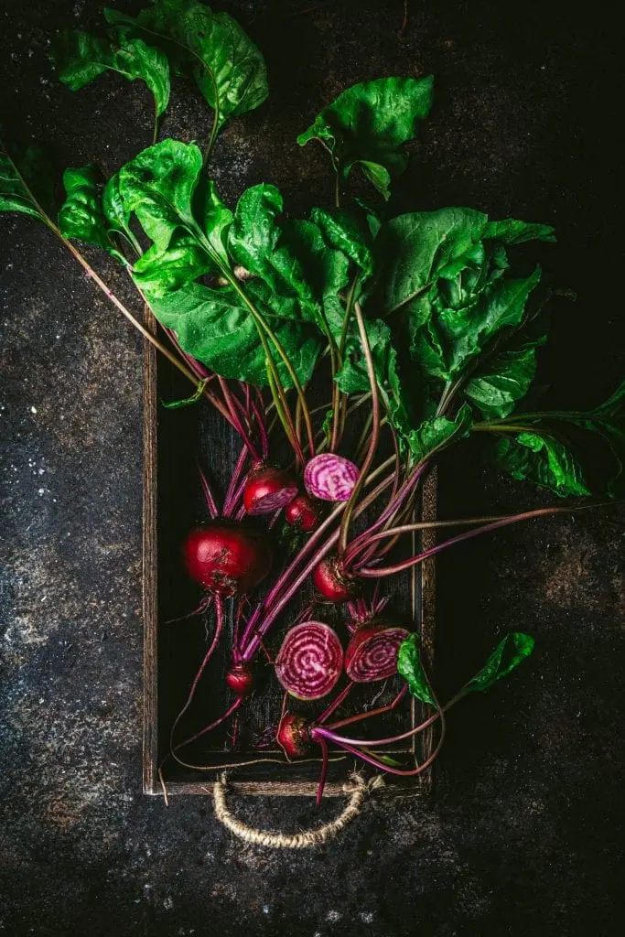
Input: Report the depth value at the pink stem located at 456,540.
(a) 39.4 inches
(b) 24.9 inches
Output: (b)
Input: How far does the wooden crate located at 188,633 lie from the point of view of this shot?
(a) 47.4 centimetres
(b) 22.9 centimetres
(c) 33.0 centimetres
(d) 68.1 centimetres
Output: (d)
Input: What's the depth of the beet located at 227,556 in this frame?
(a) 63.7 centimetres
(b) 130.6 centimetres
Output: (a)
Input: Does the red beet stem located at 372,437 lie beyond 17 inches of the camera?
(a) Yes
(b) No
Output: (a)
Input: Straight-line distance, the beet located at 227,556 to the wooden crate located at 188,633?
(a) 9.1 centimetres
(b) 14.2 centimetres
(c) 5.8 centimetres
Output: (a)
